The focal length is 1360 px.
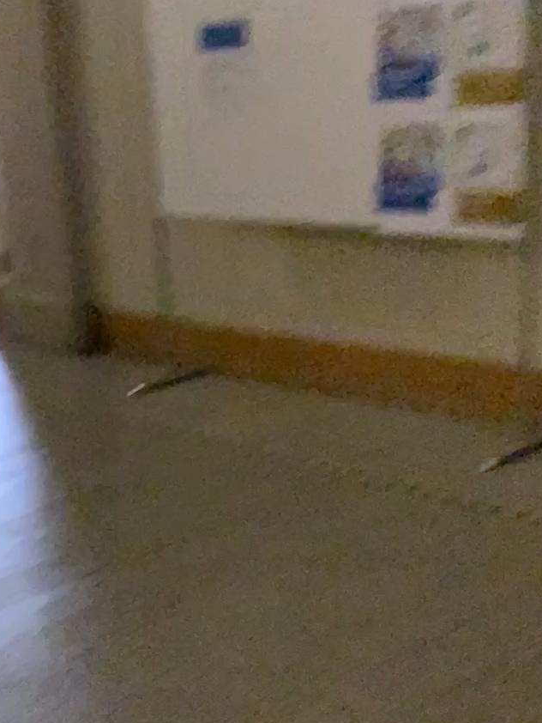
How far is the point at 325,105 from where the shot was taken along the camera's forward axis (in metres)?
5.01

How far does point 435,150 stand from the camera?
15.3 ft

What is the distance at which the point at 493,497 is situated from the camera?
169 inches

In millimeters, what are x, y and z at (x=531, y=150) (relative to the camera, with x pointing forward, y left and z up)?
(4666, -860, 697)

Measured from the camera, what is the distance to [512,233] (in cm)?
464

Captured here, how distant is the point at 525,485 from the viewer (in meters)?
4.38

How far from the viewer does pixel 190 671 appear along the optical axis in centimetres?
317

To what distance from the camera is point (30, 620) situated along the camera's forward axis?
350 cm

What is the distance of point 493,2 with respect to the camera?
4395 mm

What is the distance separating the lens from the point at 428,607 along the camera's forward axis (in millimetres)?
3488
